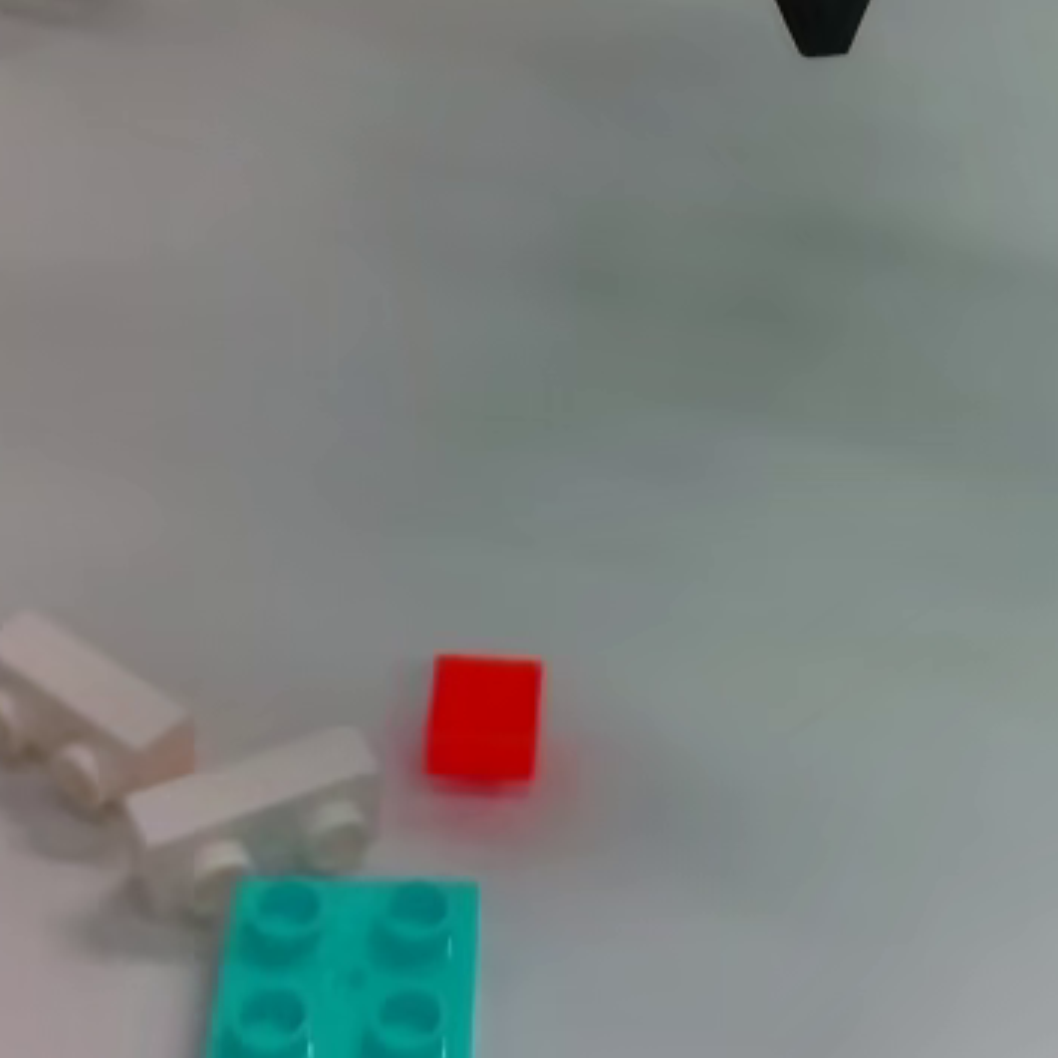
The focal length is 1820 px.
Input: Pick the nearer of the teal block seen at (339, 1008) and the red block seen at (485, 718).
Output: Closer: the teal block
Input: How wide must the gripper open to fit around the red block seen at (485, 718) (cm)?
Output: 1.7 cm
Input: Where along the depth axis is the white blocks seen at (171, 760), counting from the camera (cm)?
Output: Around 24.8 cm.
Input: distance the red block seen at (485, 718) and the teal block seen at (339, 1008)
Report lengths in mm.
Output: It's about 50 mm.
